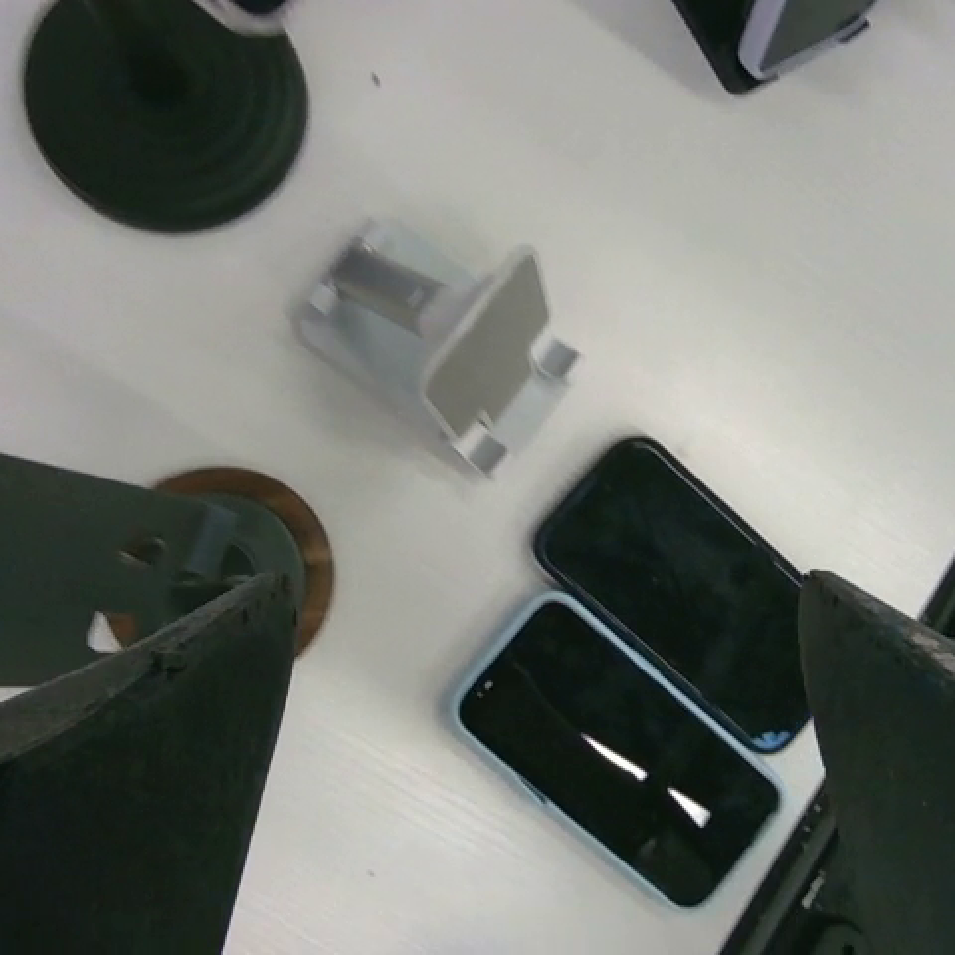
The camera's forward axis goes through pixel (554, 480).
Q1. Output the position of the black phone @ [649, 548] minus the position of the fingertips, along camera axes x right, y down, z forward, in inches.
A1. (1.7, 0.5, 9.1)

